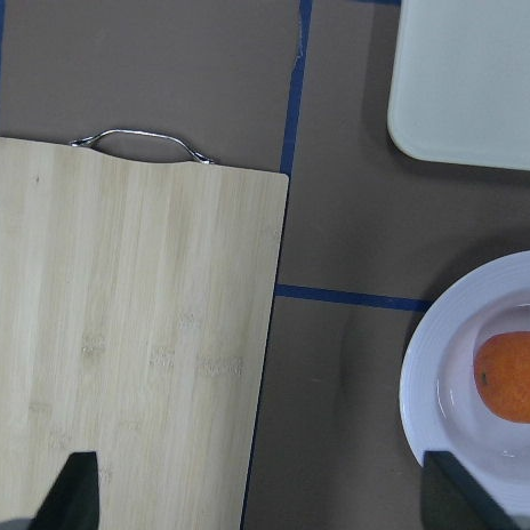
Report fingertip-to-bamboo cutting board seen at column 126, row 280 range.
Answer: approximately 11.4in
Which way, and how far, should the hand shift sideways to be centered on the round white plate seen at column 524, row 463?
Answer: 9.9in to the right
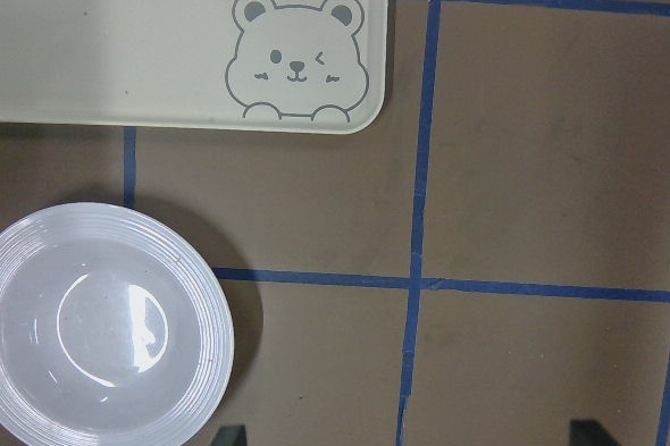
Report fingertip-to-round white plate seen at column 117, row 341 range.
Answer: approximately 14.8in
